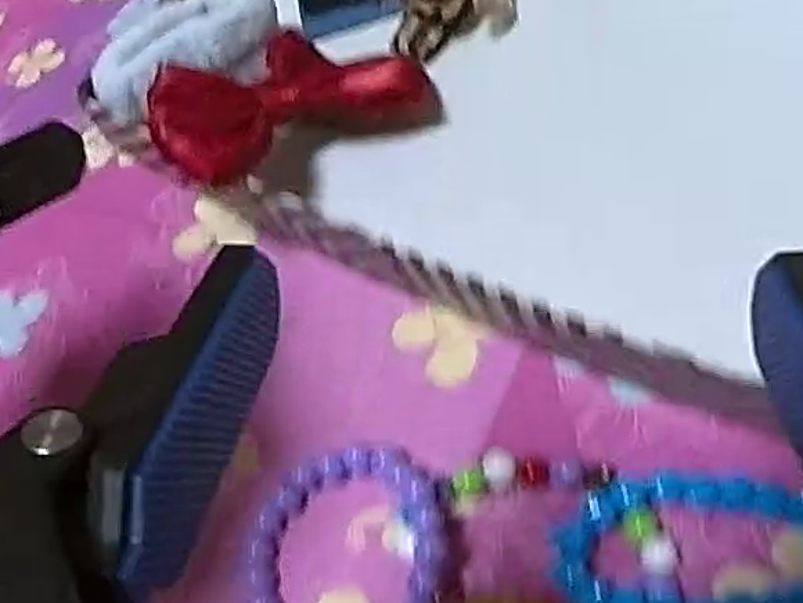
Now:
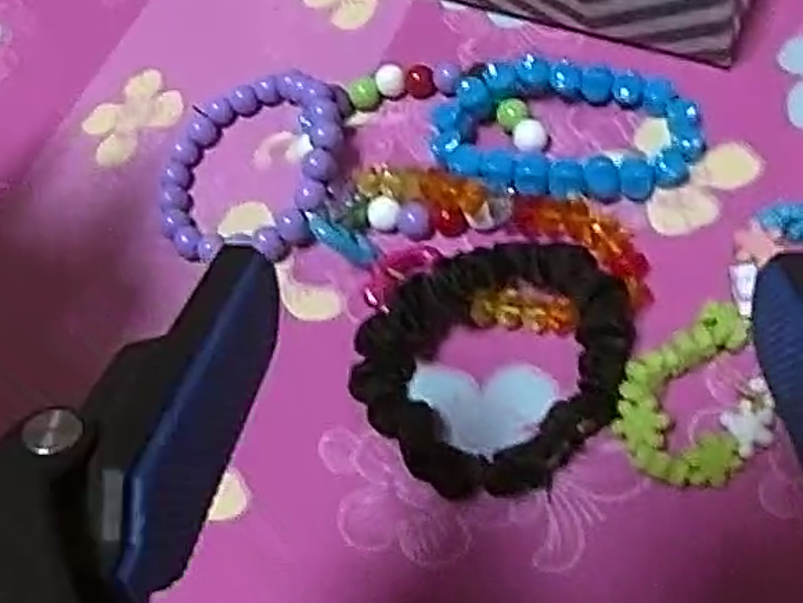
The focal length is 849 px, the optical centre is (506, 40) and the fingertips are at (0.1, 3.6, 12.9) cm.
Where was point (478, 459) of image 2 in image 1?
out of view
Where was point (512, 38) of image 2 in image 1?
[637, 420]
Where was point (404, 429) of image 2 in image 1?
out of view
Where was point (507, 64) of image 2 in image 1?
[635, 478]
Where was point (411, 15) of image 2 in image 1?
[519, 376]
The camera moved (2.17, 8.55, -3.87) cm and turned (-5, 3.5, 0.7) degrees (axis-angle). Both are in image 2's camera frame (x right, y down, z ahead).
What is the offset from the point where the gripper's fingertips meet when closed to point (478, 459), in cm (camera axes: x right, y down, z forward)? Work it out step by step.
In image 1: out of view, so can't triangulate
Estimated depth ≈ 16.9 cm
Right of the camera ≈ -0.6 cm
Down from the camera ≈ 9.1 cm
Offset = (right, down, depth) - fingertips = (-0.6, 9.1, 16.9) - (0.1, 3.6, 12.9) = (-0.7, 5.5, 4.0) cm
Would closing now pinch that exact spot? no
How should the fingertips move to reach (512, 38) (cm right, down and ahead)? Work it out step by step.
In image 1: (637, 420)
Lens distortion: too large to triangulate
Estimated depth ≈ 26.7 cm
Right of the camera = (x - centre x) · depth / focal length = (512 - 506) · 26.7 / 849 = 0.2 cm
Down from the camera = (y - centre y) · depth / focal length = (38 - 40) · 26.7 / 849 = -0.1 cm
Offset = (right, down, depth) - fingertips = (0.2, -0.1, 26.7) - (0.1, 3.6, 12.9) = (0.1, -3.7, 13.8) cm
Would closing now pinch that exact spot? no
